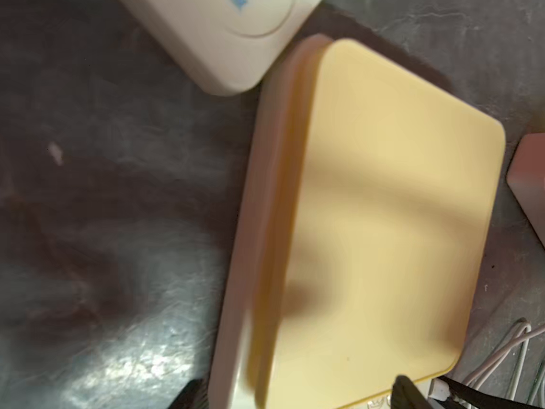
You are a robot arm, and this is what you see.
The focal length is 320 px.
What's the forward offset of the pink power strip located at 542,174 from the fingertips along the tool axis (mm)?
148 mm

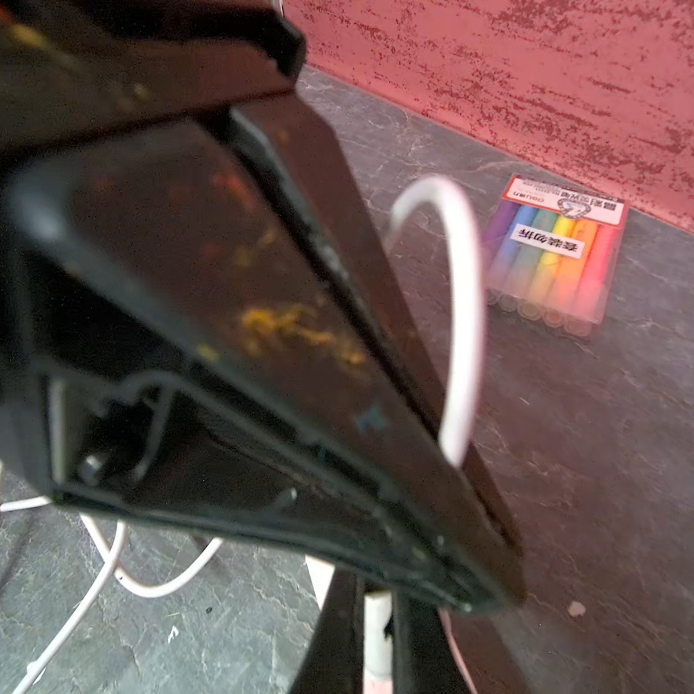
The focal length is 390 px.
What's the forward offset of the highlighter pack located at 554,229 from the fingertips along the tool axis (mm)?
242 mm

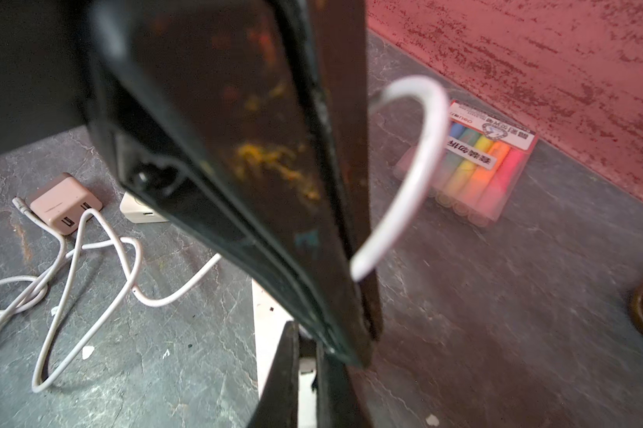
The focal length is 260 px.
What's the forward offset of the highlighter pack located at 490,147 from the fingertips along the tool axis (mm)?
200 mm

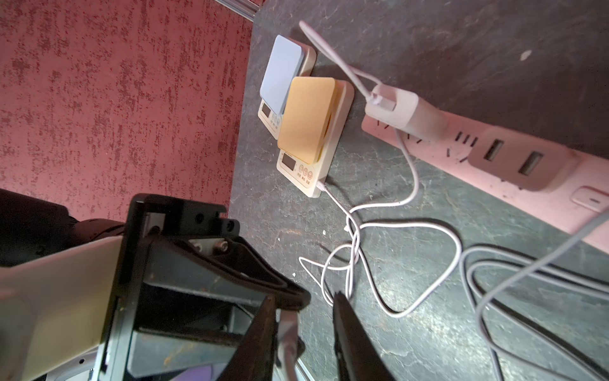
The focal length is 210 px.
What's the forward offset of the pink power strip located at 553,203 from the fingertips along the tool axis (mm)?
60 mm

